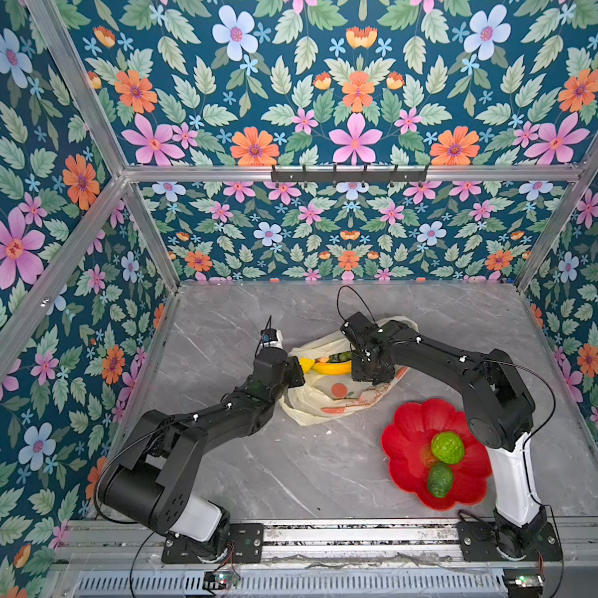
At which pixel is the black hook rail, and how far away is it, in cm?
(396, 175), 93.3 cm
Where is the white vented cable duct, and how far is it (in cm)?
(377, 583), 71.6 cm
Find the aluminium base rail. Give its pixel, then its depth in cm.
(410, 546), 75.4 cm
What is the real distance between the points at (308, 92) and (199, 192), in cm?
39.8
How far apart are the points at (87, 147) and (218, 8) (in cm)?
43.1
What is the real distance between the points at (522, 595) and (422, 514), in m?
0.225
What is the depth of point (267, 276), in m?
1.241
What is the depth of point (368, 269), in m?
1.233
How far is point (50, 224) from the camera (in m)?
0.744
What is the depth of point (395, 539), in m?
0.767
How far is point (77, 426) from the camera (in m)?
0.822
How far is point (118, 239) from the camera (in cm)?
98.2
